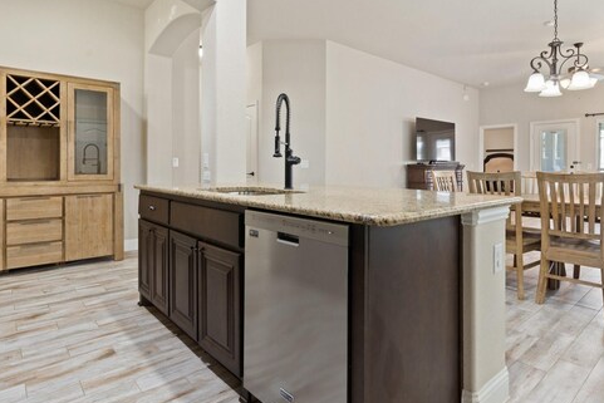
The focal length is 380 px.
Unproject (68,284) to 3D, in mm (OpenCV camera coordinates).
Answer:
(-2066, 725, 3562)

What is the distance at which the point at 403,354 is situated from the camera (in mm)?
1314

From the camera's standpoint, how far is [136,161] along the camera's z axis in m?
4.74

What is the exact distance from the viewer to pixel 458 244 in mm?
1527

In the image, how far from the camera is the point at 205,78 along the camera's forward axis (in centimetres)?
309

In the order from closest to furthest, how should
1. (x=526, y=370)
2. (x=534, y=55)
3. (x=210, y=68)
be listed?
(x=526, y=370)
(x=210, y=68)
(x=534, y=55)

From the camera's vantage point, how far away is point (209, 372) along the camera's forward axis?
208cm

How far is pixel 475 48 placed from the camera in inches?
220

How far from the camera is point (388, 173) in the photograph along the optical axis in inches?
252

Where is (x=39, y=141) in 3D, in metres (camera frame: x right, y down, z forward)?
(-2.79, -0.65, 4.19)

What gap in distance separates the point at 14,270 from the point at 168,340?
2562 millimetres

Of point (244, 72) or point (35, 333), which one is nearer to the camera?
point (35, 333)

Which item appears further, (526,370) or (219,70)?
(219,70)

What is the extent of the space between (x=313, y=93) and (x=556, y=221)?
358cm

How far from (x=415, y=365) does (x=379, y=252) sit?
0.46 metres

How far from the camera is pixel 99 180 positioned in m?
4.16

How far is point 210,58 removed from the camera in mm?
3011

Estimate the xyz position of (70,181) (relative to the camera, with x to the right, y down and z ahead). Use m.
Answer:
(-2.34, -0.21, 4.01)

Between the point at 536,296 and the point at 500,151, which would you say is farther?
the point at 500,151

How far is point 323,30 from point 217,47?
248cm

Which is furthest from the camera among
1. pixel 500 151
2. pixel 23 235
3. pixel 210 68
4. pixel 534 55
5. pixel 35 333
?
pixel 500 151

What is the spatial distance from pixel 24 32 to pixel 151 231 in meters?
2.97

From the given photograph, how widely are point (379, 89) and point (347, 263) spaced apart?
5537 mm
